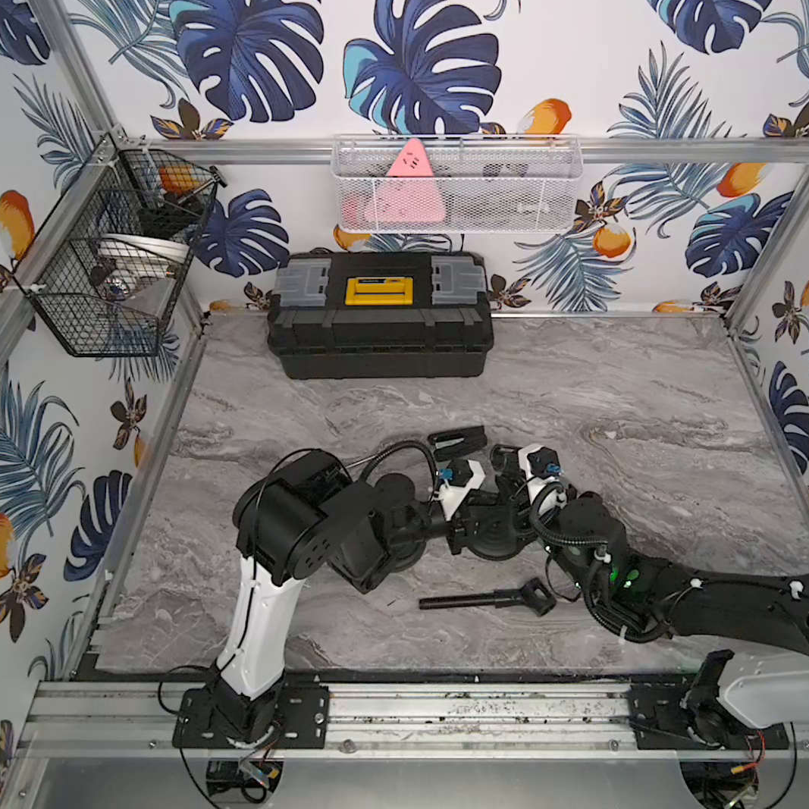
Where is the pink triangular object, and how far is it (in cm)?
(410, 190), 93.8 cm
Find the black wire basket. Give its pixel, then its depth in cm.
(105, 276), 85.1 cm
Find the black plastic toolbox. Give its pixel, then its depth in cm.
(337, 315), 99.5 cm
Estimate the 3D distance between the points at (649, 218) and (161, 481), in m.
1.014
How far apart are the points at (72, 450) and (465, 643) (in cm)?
65.8
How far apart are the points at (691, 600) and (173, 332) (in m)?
1.069
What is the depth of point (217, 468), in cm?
100.3
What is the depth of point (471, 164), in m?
0.946
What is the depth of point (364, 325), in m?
1.005
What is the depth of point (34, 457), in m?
0.777
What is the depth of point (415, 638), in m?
0.828
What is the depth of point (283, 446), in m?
1.037
